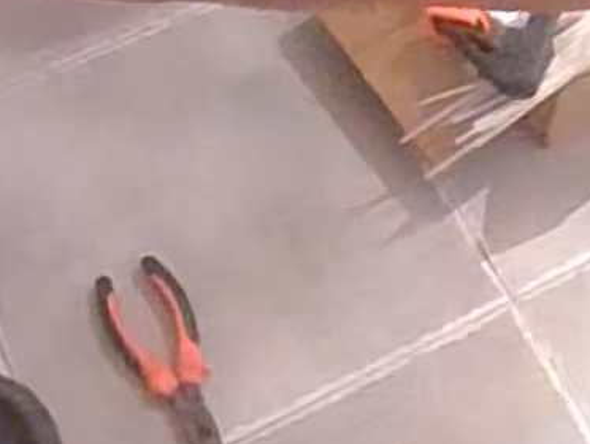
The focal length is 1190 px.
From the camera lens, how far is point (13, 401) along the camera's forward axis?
71.8 cm

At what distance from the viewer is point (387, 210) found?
789 mm

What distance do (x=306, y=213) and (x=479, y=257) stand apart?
0.386 ft

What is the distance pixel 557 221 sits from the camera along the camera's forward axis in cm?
77.6

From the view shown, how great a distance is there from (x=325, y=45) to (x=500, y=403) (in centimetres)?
27.0

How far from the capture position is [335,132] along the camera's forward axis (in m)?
0.808

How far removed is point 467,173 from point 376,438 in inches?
7.24

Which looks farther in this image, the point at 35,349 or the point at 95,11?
the point at 95,11

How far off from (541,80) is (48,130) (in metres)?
0.340

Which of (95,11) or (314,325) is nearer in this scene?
(314,325)

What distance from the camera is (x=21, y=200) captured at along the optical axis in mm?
806

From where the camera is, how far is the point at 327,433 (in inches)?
28.92

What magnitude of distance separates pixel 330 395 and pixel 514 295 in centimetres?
13.4

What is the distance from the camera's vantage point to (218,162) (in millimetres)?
805

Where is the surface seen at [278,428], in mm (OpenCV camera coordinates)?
(-9, 126, 738)

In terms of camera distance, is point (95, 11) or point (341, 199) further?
point (95, 11)

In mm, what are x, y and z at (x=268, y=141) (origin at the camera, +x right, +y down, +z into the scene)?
(-17, -54, 809)

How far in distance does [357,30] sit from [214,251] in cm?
17.1

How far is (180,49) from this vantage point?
85.0cm

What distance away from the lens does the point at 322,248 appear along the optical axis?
0.783 metres

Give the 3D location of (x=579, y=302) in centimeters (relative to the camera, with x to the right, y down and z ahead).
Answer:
(18.4, 5.2, 76.0)
